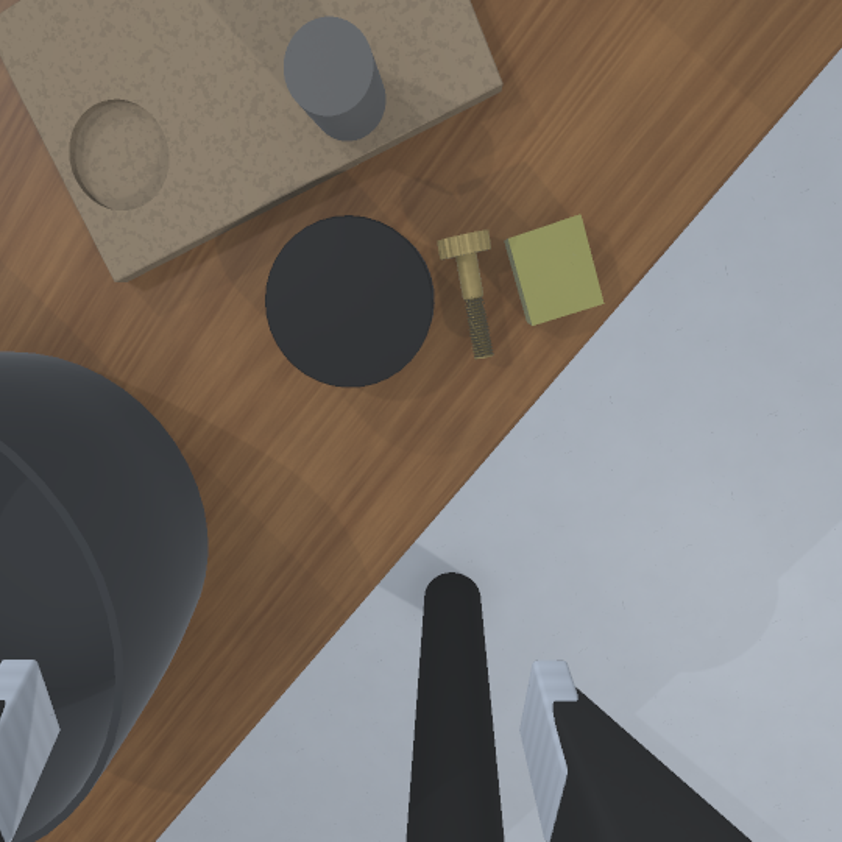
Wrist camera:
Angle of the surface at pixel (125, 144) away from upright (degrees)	90 deg
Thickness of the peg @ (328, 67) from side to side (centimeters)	2.7 centimetres
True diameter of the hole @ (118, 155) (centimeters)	4.0 centimetres
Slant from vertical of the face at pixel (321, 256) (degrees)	90 deg
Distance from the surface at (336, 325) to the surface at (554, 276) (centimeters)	8.0 centimetres
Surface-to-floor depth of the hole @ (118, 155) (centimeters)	0.4 centimetres
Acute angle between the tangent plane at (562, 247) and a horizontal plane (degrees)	0 deg
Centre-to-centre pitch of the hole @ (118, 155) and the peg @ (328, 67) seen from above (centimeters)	9.0 centimetres
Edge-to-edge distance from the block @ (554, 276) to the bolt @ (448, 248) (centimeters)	0.6 centimetres
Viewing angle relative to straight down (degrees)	13 deg
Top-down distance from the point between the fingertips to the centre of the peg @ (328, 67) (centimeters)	12.1 centimetres
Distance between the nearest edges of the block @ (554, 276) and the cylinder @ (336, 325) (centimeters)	3.0 centimetres
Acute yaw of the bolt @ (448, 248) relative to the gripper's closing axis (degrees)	77 deg
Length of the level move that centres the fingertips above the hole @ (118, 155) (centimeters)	14.6 centimetres
